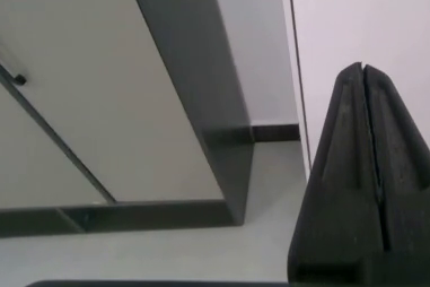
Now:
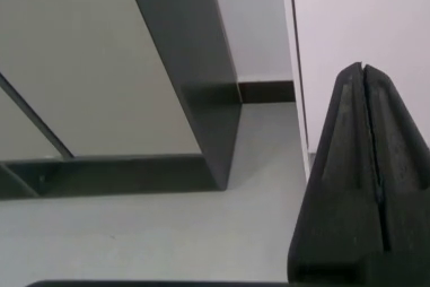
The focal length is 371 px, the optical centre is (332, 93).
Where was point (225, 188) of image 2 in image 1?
[242, 222]
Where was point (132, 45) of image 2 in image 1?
[173, 125]
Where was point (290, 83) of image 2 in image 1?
[296, 124]
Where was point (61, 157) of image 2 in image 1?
[106, 203]
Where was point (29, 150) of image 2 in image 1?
[80, 197]
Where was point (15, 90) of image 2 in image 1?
[75, 157]
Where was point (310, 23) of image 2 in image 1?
[316, 109]
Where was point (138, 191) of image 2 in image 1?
[168, 226]
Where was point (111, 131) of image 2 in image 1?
[149, 183]
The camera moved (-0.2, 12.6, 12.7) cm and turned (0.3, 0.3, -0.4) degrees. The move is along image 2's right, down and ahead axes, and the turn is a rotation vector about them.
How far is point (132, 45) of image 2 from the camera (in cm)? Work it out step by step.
Match in image 1: (173, 125)
Lens distortion: small
Corrected for the turn = (173, 125) rotated by (-0.3, -0.3, 0.4) degrees = (170, 126)
Shift in y = 126 − 45 = 81 px
Pixels from centre = 126 − 93 = 33 px
Depth = (focal length × move down − pixels from centre × move ahead) ÷ shift = (371 × 12.6 − 33 × 12.7) ÷ 81 = (4674.6 − 419.1) ÷ 81 = 4255.5 ÷ 81 = 52.5 cm
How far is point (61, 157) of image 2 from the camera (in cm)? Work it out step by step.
Match in image 1: (106, 203)
Lens distortion: small
Corrected for the turn = (106, 203) rotated by (-0.3, -0.3, 0.4) degrees = (102, 204)
Shift in y = 204 − 157 = 47 px
Pixels from centre = 204 − 93 = 111 px
Depth = (focal length × move down − pixels from centre × move ahead) ÷ shift = (371 × 12.6 − 111 × 12.7) ÷ 47 = (4674.6 − 1409.7) ÷ 47 = 3264.9 ÷ 47 = 69.5 cm
